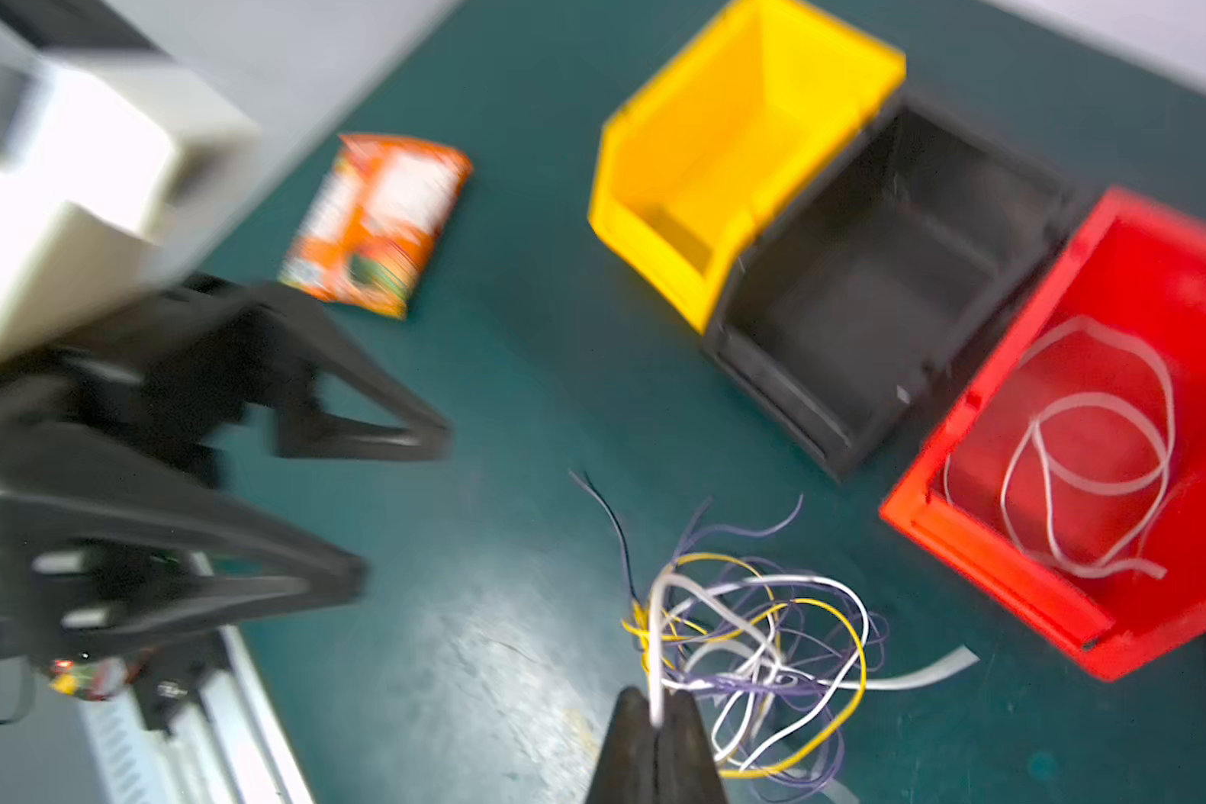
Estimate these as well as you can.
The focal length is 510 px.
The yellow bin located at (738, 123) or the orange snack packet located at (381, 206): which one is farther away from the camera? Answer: the orange snack packet
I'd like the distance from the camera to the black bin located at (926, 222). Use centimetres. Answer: about 35.2 cm
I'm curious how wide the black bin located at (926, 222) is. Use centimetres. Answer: about 11.7 cm
